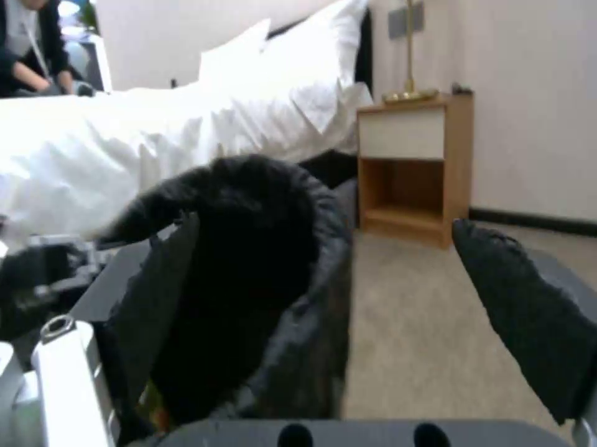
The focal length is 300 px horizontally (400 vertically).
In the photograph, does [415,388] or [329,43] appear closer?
[415,388]

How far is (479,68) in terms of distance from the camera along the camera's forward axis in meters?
1.292

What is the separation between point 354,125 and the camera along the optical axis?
1397 mm

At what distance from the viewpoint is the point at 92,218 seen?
2.181 feet

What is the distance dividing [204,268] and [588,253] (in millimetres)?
1303

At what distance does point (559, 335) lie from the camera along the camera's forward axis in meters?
0.076

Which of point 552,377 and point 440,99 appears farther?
point 440,99

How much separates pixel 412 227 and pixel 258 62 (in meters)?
1.210

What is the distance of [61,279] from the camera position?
0.903 feet

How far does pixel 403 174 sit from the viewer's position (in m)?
1.544

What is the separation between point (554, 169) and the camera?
1.169 m

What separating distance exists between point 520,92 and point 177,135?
1293mm

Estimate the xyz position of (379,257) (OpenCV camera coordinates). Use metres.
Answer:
(0.321, 0.101, 1.215)

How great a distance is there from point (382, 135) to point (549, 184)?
66.3cm

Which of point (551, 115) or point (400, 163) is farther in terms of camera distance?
point (400, 163)

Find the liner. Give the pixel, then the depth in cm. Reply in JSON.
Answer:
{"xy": [249, 280], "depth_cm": 37.0}

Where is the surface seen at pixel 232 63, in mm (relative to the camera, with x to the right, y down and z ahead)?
(-445, -817, 2034)

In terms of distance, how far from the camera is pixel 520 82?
1.198 m
